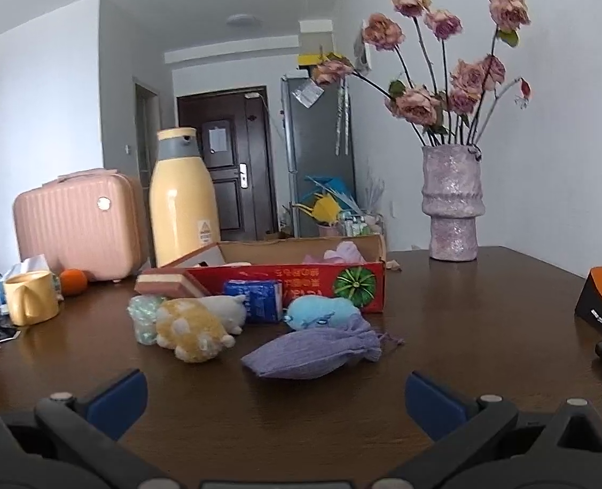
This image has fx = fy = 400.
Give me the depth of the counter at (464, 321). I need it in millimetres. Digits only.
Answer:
473
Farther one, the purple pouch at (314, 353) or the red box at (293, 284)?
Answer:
red box
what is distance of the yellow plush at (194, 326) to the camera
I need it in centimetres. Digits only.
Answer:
39.3
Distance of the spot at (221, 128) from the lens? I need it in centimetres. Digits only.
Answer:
496.2
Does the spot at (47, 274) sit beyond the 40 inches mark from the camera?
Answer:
No.
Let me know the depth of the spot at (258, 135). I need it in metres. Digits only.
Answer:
4.982
